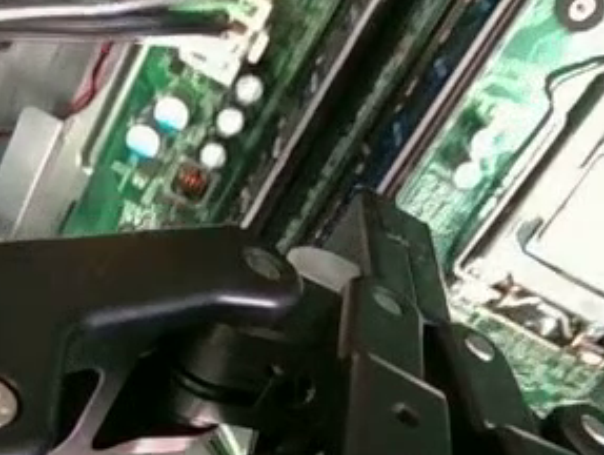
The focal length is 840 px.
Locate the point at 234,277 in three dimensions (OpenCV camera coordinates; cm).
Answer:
(-0.9, 0.7, 11.2)

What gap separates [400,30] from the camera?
7.48 inches

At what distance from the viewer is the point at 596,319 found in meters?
0.219

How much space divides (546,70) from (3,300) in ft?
0.484

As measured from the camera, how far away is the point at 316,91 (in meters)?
0.183

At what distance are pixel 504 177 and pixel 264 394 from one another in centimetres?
11.4

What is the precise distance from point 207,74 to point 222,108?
0.018 m

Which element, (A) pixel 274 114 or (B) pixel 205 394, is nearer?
(B) pixel 205 394

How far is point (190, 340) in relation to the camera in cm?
11.0

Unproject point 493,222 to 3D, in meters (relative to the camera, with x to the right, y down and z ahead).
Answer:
(0.048, -0.001, 0.210)

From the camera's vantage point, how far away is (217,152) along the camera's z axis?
7.68 inches

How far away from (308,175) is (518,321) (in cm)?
7.2

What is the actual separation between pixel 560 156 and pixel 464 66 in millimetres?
33

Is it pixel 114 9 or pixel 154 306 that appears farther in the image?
pixel 114 9

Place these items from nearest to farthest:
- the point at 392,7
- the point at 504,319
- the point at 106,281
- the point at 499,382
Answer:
the point at 106,281, the point at 499,382, the point at 392,7, the point at 504,319

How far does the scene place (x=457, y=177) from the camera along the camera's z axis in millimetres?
208

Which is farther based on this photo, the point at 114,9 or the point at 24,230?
the point at 24,230

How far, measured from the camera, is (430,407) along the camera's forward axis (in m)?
0.098

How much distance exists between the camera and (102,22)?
0.483 feet

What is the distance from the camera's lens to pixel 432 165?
8.14 inches

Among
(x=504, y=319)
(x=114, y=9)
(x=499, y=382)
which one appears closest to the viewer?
(x=499, y=382)

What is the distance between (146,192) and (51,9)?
0.245 feet

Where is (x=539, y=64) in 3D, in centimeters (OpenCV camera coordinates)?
(5.5, -3.8, 19.6)
